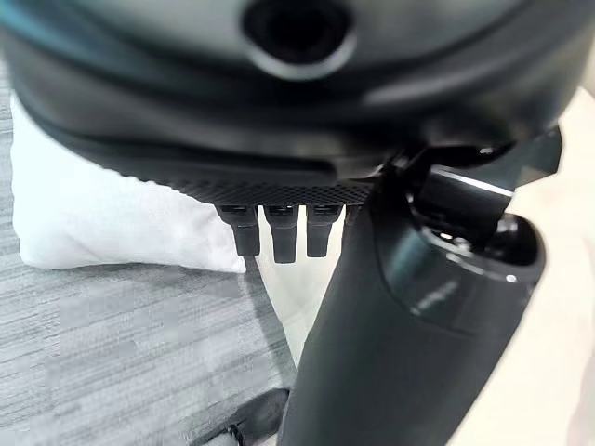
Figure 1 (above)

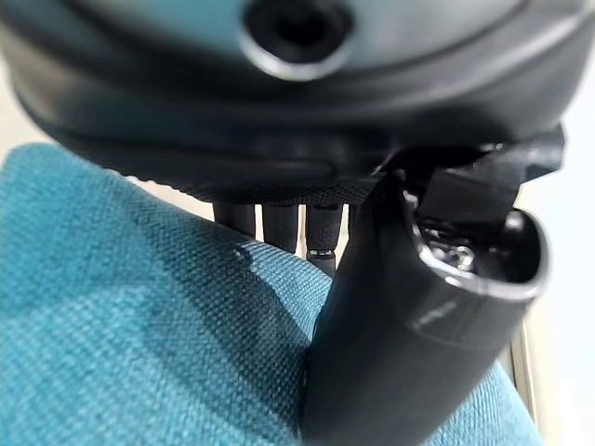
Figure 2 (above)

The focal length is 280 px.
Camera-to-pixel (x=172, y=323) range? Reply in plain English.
Around 8.2 centimeters.
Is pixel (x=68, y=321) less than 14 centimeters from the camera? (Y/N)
Y
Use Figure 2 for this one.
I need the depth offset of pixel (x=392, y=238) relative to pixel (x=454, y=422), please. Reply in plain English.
Close to -3.0 centimeters.
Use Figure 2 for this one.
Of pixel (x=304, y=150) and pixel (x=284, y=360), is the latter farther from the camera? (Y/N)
Y
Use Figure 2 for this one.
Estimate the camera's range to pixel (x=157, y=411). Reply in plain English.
It's about 7.0 centimeters away.
